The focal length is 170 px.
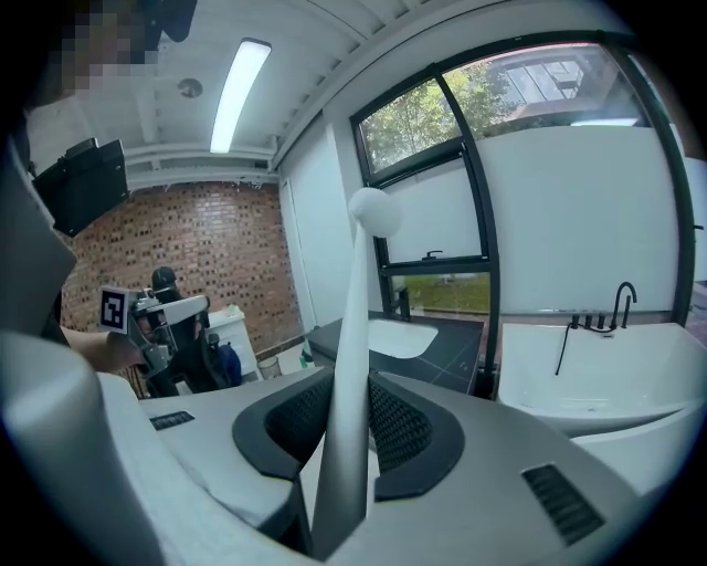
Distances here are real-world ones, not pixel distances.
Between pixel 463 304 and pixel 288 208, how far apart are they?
287.6 cm

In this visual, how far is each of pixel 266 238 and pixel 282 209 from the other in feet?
2.060

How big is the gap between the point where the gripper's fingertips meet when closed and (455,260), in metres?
1.511

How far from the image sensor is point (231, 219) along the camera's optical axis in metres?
2.324

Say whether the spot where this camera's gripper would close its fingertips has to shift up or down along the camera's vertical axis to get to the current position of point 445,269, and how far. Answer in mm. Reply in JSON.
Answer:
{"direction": "up", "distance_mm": 171}

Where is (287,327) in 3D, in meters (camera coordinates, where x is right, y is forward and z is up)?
(-1.219, 3.015, -0.859)

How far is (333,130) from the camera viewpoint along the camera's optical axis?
4.778 feet

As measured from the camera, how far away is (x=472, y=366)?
0.509 metres

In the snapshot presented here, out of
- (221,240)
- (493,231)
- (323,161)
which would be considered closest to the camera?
(493,231)

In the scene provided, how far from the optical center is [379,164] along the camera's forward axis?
5.280 feet

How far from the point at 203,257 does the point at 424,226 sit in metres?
3.032

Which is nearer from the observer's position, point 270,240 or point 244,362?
point 244,362

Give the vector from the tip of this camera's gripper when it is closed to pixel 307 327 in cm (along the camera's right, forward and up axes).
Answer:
(-84.0, 299.2, -81.4)

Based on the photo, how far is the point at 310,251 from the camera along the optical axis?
2339 millimetres

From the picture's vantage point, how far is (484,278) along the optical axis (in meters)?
1.184

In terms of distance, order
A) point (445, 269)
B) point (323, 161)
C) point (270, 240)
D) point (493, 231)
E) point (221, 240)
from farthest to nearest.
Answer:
point (270, 240) → point (221, 240) → point (323, 161) → point (445, 269) → point (493, 231)

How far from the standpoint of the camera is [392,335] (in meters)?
0.901

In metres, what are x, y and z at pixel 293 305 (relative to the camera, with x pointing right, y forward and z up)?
(-1.120, 3.089, -0.440)

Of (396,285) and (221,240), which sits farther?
(221,240)

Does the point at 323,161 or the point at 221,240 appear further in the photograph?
the point at 221,240

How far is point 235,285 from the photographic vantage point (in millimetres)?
2416

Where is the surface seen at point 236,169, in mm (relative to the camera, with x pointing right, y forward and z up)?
(-1957, 2194, 1932)

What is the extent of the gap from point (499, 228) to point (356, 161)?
1612 mm

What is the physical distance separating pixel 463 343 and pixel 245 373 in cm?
263.0

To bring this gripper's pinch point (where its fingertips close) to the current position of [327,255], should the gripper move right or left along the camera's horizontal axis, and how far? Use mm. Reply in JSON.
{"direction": "left", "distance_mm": 293}

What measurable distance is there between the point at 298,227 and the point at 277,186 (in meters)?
1.208

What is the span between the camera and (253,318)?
2.603 m
